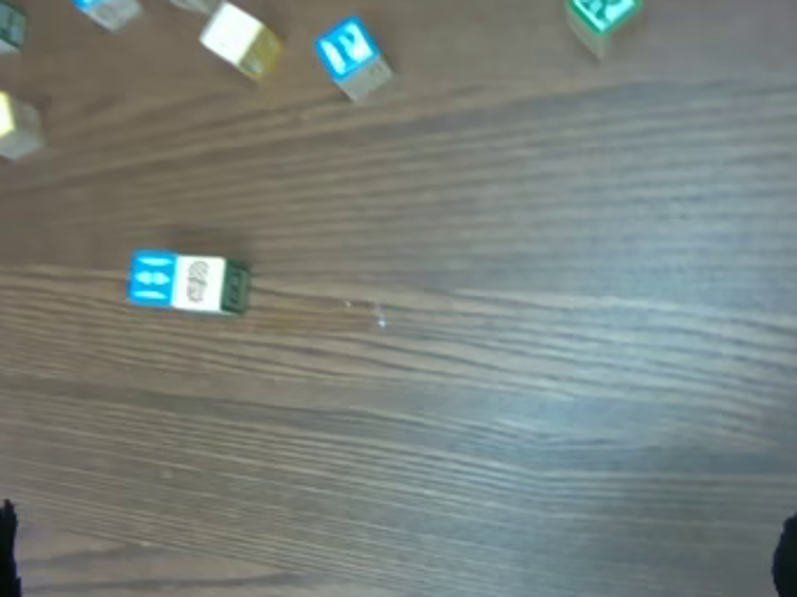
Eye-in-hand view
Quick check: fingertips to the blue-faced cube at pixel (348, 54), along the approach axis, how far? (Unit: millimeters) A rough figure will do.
368 millimeters
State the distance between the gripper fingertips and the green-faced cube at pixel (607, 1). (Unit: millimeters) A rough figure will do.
356 millimeters
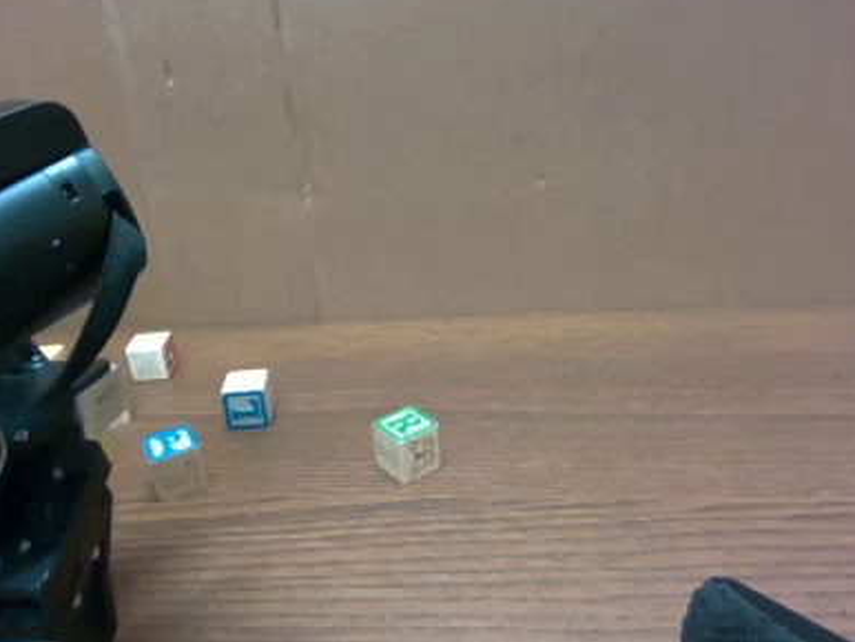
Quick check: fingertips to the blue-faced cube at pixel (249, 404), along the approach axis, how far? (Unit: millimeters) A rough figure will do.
358 millimeters
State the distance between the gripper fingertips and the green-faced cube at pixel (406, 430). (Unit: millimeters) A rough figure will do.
324 millimeters
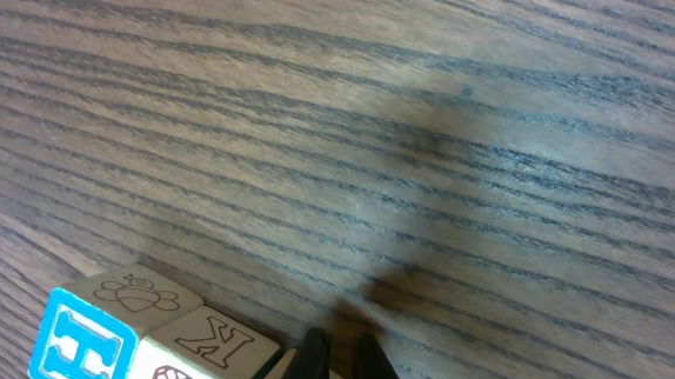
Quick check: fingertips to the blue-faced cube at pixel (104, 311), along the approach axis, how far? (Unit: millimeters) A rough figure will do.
9 millimeters
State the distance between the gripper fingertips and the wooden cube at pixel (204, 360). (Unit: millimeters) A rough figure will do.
41 millimeters
